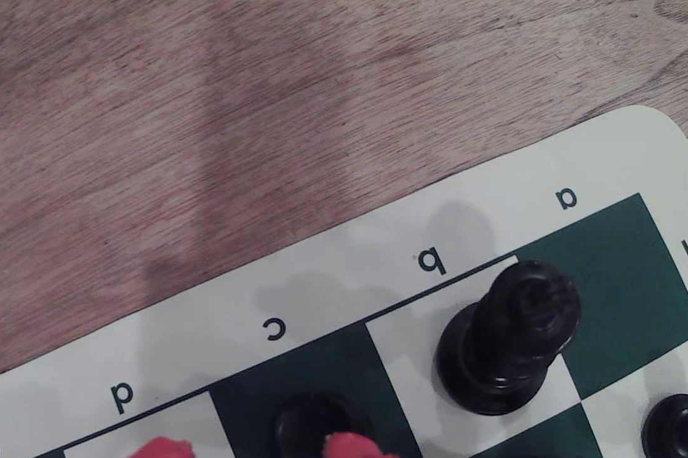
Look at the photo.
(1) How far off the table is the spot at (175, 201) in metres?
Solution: 0.000
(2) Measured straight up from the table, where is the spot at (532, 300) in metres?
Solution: 0.055
